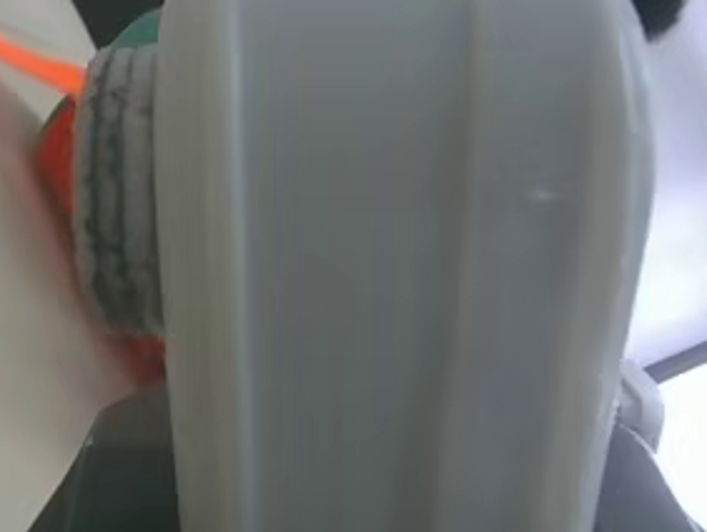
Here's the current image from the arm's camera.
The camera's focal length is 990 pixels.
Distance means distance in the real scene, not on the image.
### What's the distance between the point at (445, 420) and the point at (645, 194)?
1.7 cm

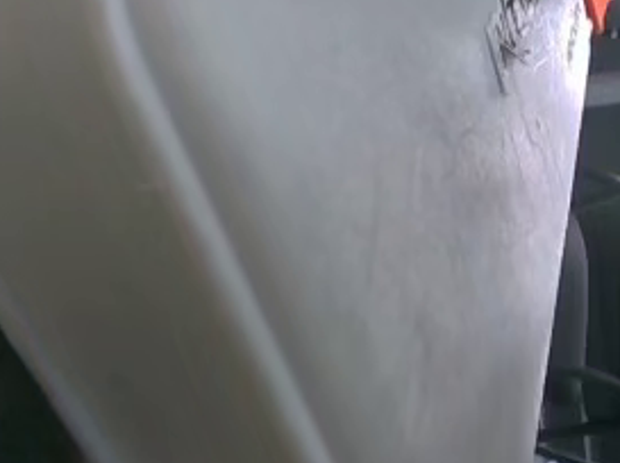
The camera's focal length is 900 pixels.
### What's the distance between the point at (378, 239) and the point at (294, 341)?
1.7 cm

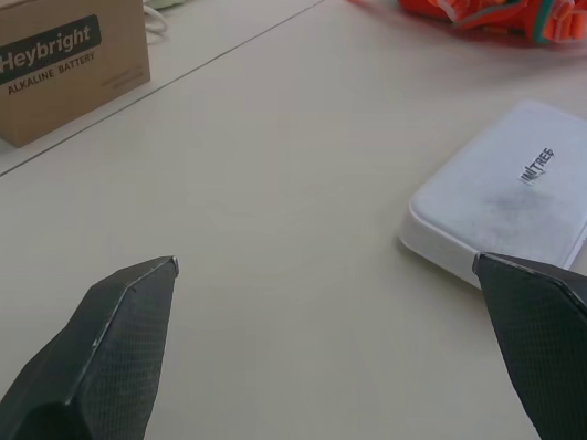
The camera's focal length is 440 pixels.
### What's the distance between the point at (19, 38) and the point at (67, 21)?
3.2 cm

